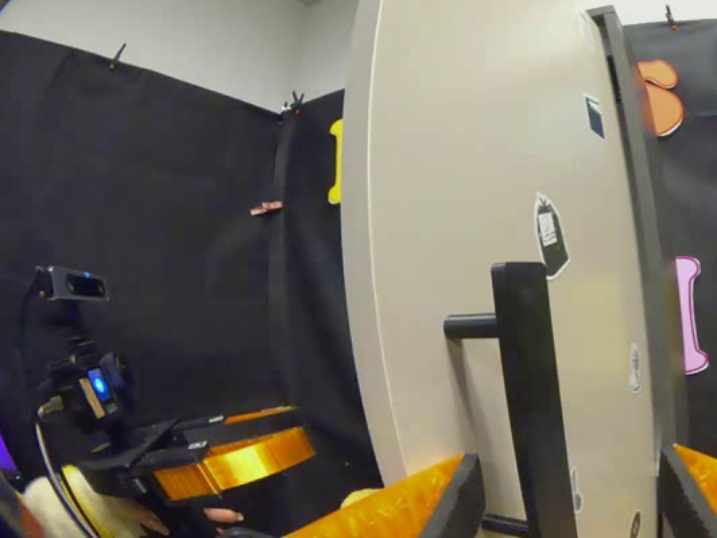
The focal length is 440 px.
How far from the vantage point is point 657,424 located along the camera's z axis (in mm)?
342

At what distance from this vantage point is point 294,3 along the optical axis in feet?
6.629

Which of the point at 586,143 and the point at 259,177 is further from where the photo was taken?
the point at 259,177

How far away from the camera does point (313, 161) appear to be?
1468 millimetres

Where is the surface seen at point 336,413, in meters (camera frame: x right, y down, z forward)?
(-0.107, 0.524, 1.376)

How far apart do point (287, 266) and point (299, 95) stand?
77.4 centimetres

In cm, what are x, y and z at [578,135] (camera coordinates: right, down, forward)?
(16.1, -11.9, 28.6)

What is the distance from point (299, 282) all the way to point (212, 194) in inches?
17.81

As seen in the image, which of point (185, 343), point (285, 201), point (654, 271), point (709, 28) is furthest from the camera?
point (285, 201)

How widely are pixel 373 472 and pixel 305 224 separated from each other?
0.940 m

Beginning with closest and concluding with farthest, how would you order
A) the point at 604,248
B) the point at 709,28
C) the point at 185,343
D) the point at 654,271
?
the point at 604,248
the point at 654,271
the point at 709,28
the point at 185,343

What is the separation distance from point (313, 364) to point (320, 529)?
1.362 m

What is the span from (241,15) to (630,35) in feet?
5.969

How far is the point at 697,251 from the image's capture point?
745 millimetres

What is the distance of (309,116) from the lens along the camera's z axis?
4.973ft

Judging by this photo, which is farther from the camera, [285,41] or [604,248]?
[285,41]

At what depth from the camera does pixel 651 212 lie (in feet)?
1.171

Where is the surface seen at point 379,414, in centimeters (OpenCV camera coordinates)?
(0.4, 5.5, 14.1)

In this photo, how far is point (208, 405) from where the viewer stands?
4.151ft

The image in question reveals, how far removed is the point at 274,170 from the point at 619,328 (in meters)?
1.479

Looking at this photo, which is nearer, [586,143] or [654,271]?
[586,143]

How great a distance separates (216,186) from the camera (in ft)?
4.682

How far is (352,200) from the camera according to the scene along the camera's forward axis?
150mm
